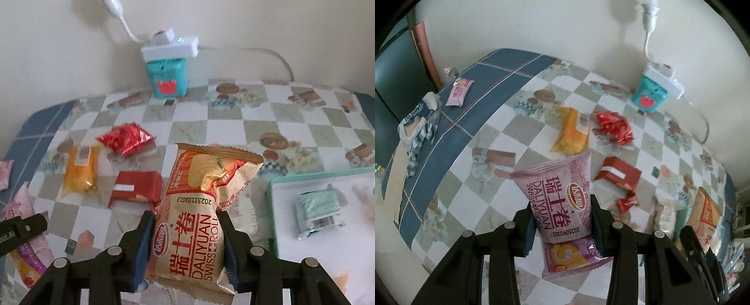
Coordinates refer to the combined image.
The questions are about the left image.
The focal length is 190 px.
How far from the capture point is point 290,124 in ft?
1.015

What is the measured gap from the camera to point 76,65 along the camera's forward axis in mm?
406

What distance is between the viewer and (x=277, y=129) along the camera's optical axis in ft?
0.999

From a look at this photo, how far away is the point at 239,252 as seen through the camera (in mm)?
72

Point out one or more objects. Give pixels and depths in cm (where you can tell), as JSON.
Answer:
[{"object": "white power strip", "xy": [171, 46], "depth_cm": 31.4}, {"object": "teal box", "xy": [169, 79], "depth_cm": 36.0}, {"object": "orange Daliyuan Swiss roll packet", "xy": [198, 220], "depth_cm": 8.8}, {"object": "clear tray", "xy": [271, 195]}, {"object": "pale green packet", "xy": [319, 210], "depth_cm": 17.8}]

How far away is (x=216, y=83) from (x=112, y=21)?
287mm

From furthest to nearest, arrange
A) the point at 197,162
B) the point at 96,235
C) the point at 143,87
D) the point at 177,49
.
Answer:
the point at 143,87 > the point at 177,49 > the point at 96,235 > the point at 197,162

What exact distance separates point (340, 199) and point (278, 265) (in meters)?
0.237

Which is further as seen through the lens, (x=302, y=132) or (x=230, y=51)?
(x=230, y=51)

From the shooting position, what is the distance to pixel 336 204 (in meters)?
0.175

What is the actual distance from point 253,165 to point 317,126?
0.287 m

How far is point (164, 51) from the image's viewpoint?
32.3cm

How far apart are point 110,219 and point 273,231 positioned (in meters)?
0.217

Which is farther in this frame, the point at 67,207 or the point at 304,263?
the point at 67,207

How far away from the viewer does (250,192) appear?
0.783ft

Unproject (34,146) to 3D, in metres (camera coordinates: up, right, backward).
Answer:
(0.026, -0.418, -0.387)

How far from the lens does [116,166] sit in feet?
0.981

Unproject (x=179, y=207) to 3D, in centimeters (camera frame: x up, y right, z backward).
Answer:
(-2.9, -0.4, -9.5)
